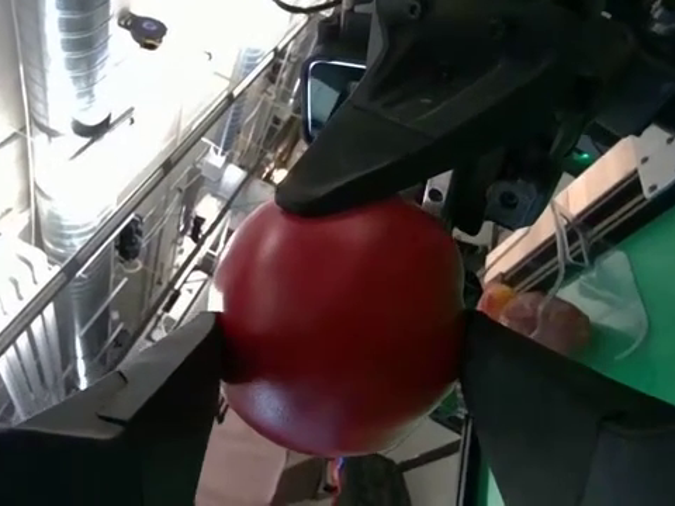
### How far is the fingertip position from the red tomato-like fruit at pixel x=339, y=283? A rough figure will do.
Around 0.02 m.

